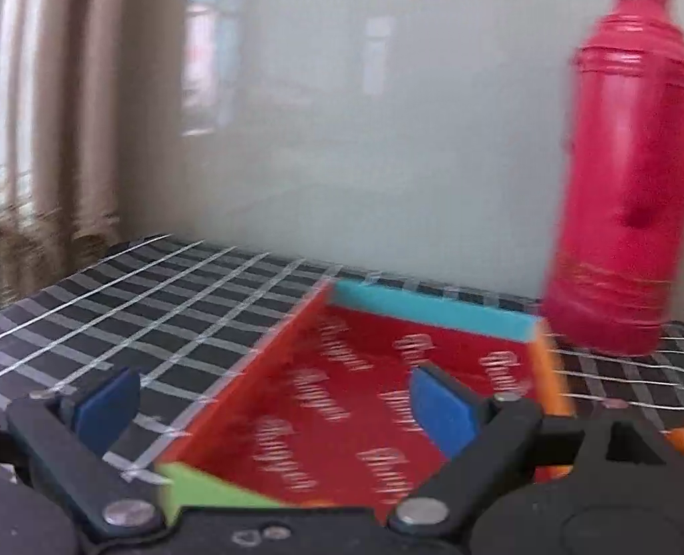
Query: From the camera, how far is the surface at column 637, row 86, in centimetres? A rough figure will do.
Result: I'd say 35 cm.
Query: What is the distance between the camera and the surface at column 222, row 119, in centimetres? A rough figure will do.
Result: Around 61 cm.
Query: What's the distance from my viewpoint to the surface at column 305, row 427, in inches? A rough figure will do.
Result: Maybe 11 in.
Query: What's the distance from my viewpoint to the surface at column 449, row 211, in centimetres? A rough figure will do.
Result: 57 cm from the camera.
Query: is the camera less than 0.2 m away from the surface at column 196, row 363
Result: No.
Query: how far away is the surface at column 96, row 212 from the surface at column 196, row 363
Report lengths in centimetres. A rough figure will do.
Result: Looks like 36 cm.
